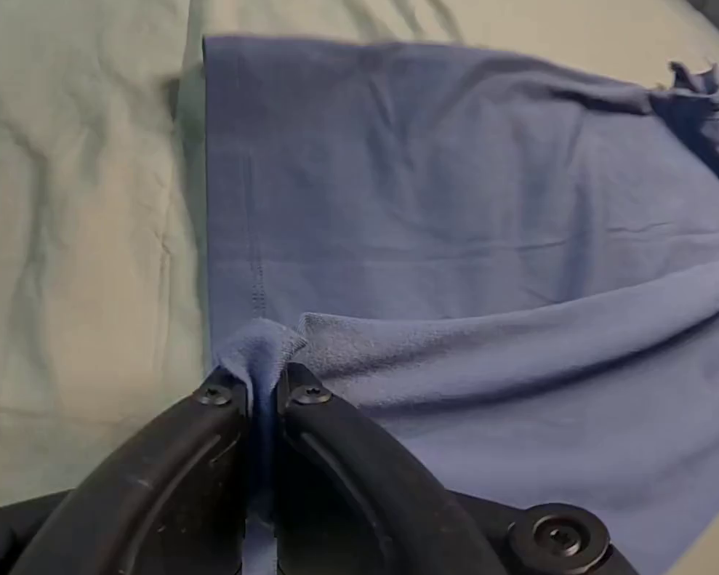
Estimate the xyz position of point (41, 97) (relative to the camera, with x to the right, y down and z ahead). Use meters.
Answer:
(-0.165, -0.094, 0.156)

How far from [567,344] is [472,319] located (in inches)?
1.83

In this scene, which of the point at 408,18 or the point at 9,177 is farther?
the point at 408,18

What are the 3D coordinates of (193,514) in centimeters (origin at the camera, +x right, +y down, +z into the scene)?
(-2.9, 4.6, 7.0)

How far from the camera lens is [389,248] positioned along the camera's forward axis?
0.553 ft

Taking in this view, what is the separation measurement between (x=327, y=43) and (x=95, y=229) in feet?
0.508

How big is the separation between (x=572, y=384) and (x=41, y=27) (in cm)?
36.0

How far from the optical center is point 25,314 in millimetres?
120

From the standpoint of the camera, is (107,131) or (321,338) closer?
(321,338)

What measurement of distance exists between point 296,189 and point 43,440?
137 mm

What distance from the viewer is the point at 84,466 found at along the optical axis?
0.110 metres

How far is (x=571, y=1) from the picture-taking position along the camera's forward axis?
37.6 cm

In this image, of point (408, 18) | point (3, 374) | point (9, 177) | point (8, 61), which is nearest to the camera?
point (3, 374)

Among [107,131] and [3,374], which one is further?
[107,131]

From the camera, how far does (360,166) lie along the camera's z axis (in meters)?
0.178

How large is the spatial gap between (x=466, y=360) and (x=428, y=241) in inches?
2.15

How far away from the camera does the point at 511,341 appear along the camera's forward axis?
0.501ft

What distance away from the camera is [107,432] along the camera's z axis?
117 mm

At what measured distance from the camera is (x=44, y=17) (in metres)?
0.178

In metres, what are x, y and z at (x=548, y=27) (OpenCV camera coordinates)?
(0.194, -0.225, 0.318)

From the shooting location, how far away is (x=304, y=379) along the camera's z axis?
0.100m

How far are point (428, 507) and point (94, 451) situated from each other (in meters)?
0.108

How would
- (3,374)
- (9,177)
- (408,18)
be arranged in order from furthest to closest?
(408,18)
(9,177)
(3,374)
